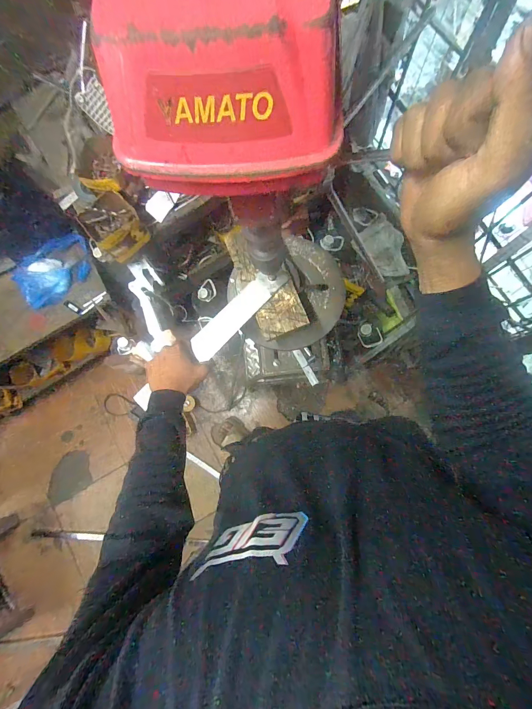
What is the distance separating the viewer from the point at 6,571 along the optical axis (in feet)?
4.873

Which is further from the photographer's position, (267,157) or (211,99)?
(267,157)

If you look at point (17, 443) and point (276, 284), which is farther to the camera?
point (17, 443)

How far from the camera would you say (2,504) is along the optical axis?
162.6cm

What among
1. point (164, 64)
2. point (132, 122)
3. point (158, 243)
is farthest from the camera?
point (158, 243)

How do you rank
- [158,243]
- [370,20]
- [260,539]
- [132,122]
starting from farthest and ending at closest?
[158,243] > [370,20] > [260,539] > [132,122]

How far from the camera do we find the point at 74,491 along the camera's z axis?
1.515 metres

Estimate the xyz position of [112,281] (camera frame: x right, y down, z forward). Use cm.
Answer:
(-59.8, -28.5, 121.0)

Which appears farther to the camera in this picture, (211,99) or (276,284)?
(276,284)

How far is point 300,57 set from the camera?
16.9 centimetres

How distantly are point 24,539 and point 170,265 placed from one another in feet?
5.112

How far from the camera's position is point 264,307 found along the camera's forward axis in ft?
1.951

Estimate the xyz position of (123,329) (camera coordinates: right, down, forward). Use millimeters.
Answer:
(-606, -107, 1322)

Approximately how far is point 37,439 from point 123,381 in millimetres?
573

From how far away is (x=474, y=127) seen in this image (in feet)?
0.616

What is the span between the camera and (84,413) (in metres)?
1.556

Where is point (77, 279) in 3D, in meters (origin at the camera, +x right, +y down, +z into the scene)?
(-0.694, -0.275, 1.143)

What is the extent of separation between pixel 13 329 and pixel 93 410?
50.6 centimetres

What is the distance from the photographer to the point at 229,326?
59.9cm

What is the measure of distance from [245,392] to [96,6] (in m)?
1.402

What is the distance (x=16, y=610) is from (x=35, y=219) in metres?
1.824

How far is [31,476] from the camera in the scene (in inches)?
66.03

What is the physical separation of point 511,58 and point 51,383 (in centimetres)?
174.1
